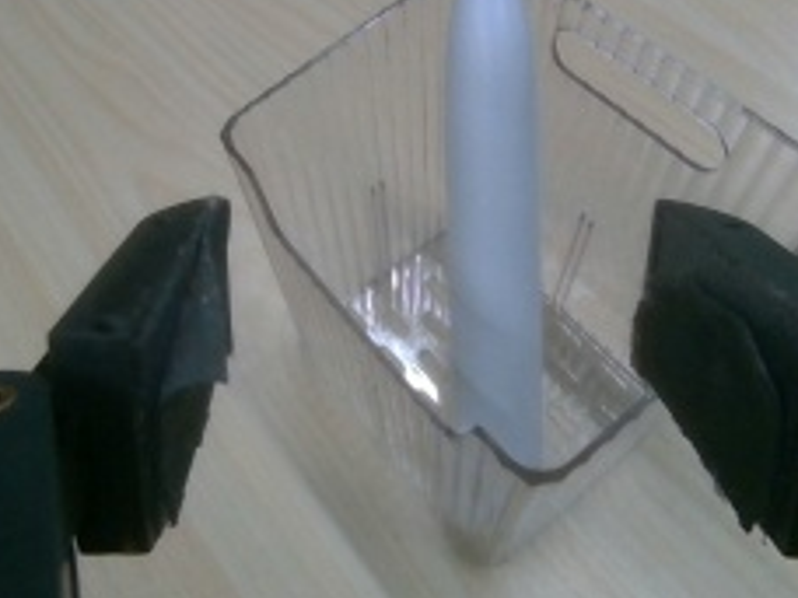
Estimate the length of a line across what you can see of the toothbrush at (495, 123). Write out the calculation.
True size ≈ 2.3 cm
Opposite edges: (445, 125), (536, 123)
Size in the image = √((536 − 445)² + (125 − 123)²) = 91 px
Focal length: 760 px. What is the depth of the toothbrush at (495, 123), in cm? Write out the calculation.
Distance = focal length × true size / size in the image = 760 × 2.3 / 91 = 19.2 cm
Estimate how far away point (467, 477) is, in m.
0.161
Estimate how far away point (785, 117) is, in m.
0.311
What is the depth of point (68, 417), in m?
0.068
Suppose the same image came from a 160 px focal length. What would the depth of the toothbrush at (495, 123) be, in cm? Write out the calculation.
Distance = focal length × true size / size in the image = 160 × 2.3 / 91 = 4.0 cm
